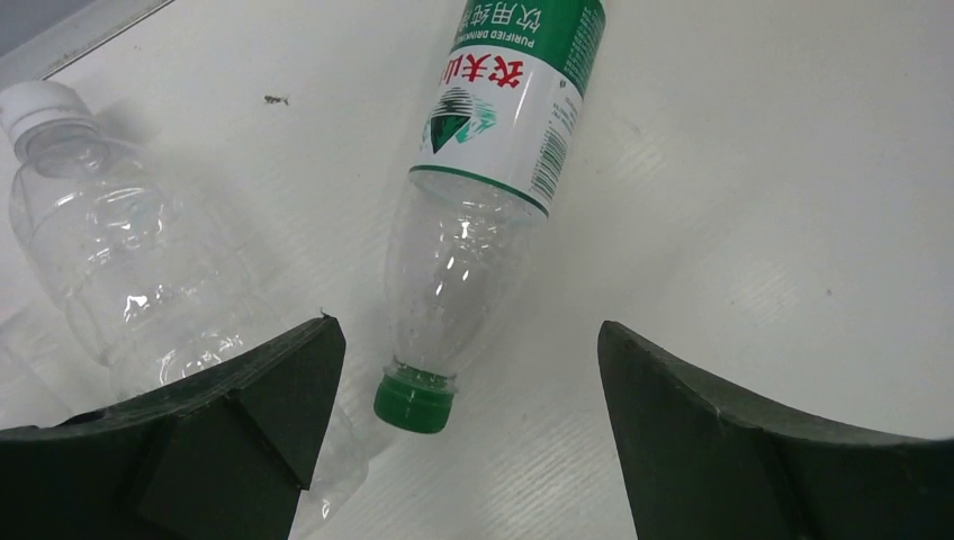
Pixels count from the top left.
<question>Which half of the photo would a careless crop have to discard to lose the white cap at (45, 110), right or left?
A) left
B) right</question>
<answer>A</answer>
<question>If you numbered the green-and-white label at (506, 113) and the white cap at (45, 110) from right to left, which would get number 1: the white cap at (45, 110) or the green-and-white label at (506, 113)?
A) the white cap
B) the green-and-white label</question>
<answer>B</answer>
